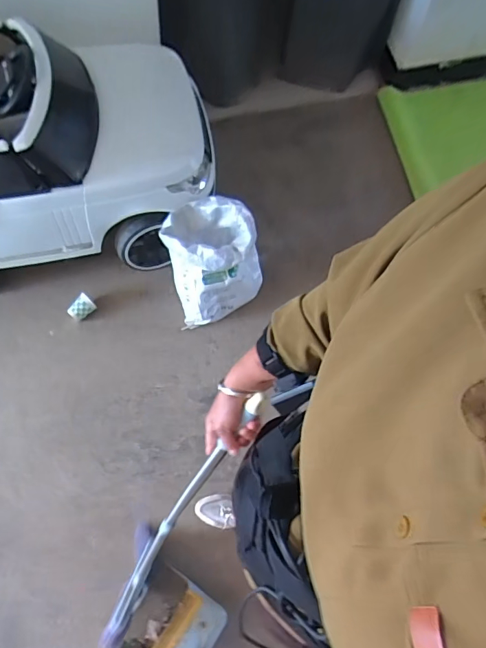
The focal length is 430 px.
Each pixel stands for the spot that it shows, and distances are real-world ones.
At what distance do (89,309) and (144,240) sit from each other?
30.5cm

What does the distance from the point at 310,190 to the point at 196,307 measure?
0.695m

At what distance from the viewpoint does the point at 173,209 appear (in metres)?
1.410

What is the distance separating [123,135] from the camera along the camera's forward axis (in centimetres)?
137.5

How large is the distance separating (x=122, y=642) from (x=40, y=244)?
1.212 m

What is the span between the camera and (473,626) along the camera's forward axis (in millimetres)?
210

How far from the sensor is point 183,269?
1386 millimetres

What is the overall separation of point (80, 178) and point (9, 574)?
1.208 m

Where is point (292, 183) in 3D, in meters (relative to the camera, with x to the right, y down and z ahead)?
(0.161, -0.514, 1.836)

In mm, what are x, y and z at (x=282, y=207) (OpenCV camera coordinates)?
(122, -420, 1795)

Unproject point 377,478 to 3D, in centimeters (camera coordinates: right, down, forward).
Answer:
(8.3, 10.1, 28.2)

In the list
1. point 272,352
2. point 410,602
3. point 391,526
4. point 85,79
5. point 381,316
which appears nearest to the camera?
point 410,602

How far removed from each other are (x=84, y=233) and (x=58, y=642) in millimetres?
1257

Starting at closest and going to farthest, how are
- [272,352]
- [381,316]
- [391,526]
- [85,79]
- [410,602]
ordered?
[410,602] < [391,526] < [381,316] < [272,352] < [85,79]

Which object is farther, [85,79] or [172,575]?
[85,79]

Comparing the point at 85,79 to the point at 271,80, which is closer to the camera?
the point at 85,79

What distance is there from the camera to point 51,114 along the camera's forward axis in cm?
124.8

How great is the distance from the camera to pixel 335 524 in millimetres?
294

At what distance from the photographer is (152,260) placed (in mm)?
1556

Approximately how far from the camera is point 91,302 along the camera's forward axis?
1.502m

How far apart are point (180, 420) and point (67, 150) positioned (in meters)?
0.868

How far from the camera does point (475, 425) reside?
196 mm
